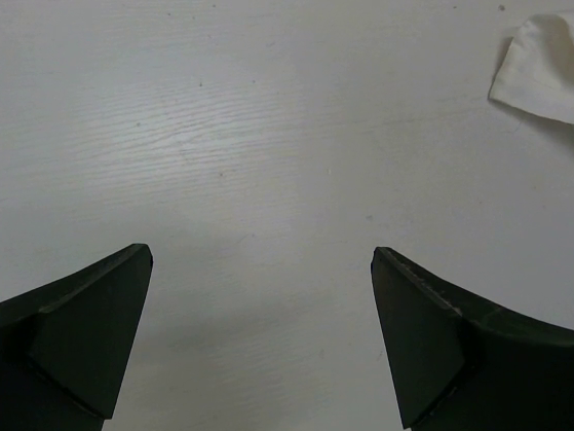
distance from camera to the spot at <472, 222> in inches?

14.8 inches

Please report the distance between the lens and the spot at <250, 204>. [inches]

12.6 inches

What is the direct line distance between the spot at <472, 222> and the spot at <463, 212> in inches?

0.5 inches

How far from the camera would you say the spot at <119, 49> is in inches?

11.7 inches

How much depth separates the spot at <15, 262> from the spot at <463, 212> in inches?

3.9 inches

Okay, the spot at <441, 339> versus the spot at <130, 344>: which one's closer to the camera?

the spot at <441, 339>

